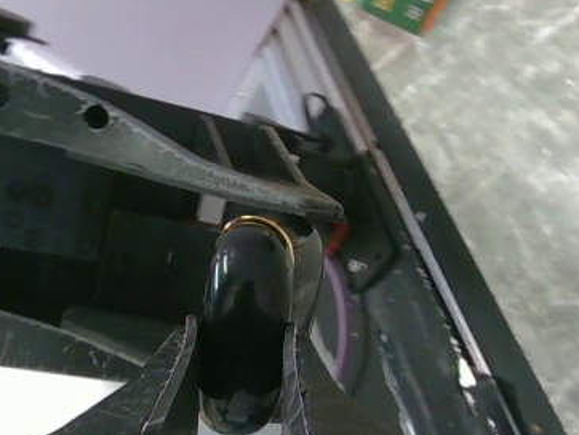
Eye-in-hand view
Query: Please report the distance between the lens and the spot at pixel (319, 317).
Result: 22.4 in
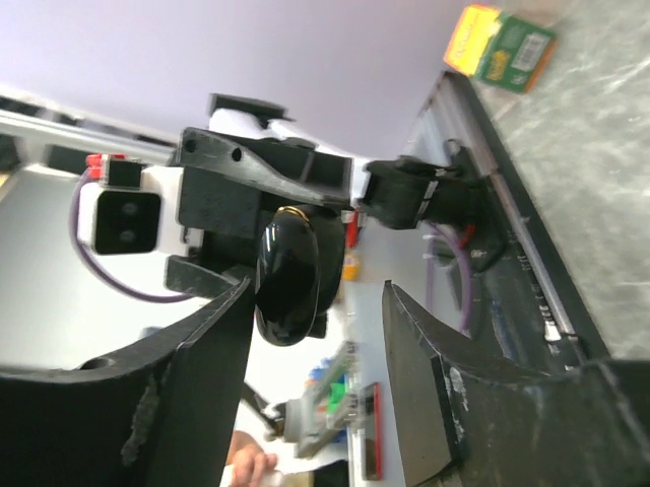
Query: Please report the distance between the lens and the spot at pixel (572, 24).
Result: 16.6 in
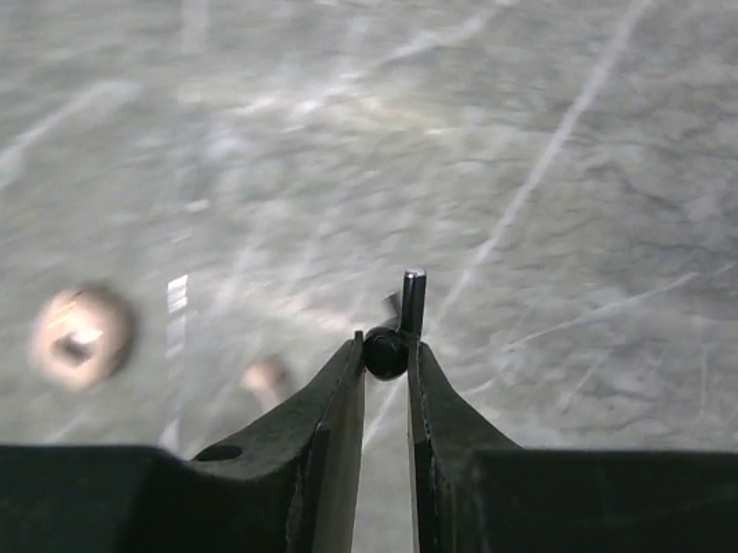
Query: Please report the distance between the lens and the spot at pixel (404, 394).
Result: 11.0 in
